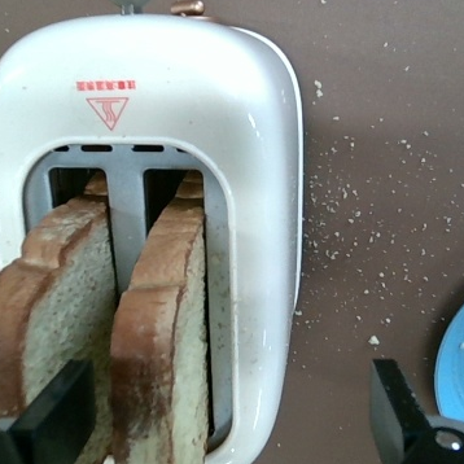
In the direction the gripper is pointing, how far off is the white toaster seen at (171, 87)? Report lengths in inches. 1.5 inches.
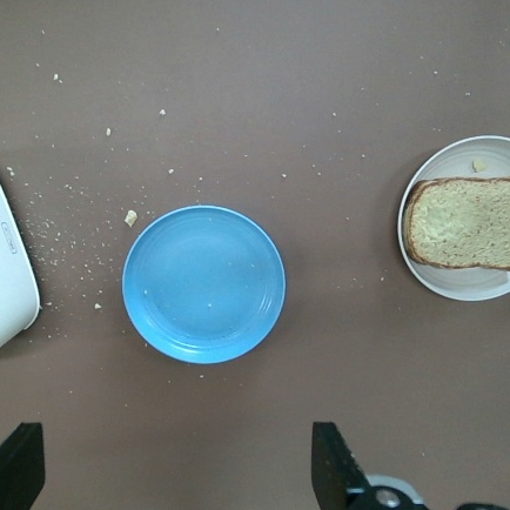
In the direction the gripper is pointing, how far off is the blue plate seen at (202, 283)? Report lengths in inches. 16.1 inches.
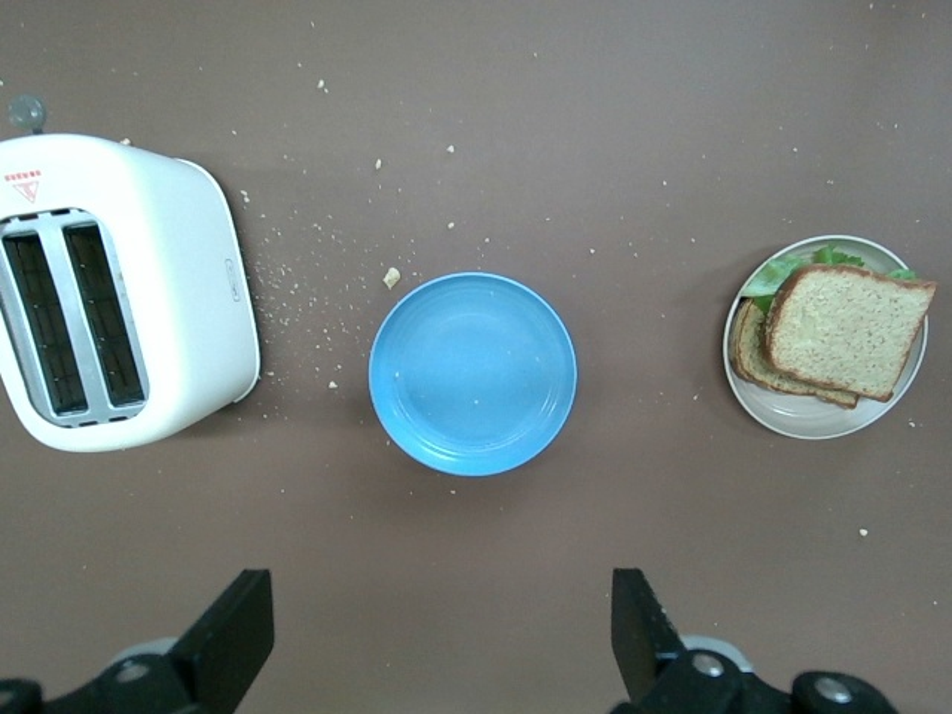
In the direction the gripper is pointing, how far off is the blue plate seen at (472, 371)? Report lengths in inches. 15.9 inches.
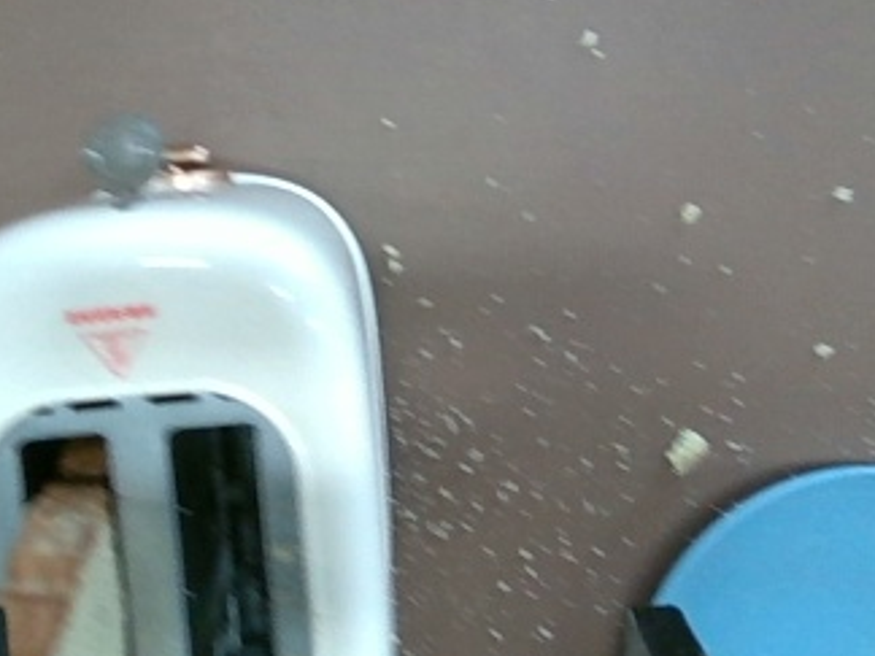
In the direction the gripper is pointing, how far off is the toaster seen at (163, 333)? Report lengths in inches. 4.8 inches.
